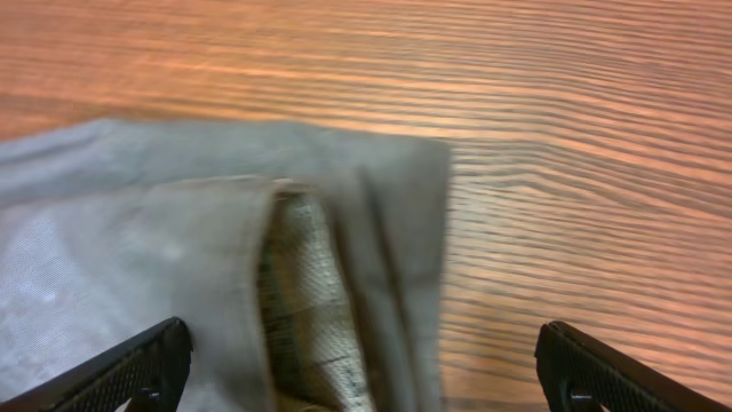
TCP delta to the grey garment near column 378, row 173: right: 0.6 cm / up: 1.5 cm / forward: 8.4 cm
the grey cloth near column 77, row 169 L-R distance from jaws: left: 13.8 cm
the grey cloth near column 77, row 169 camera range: 17.7 cm
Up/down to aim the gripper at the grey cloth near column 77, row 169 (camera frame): up
